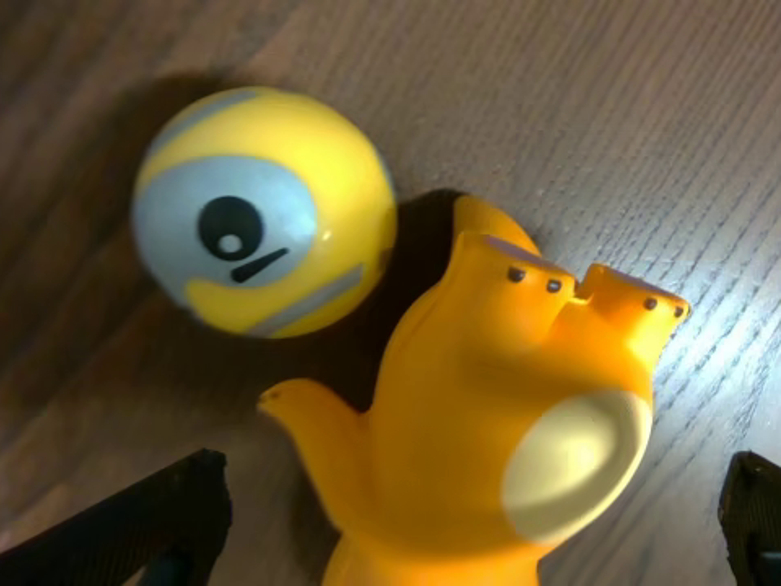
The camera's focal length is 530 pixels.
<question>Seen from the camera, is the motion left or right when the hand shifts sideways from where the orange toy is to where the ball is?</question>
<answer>left</answer>
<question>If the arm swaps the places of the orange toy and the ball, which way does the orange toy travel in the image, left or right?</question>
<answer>left</answer>
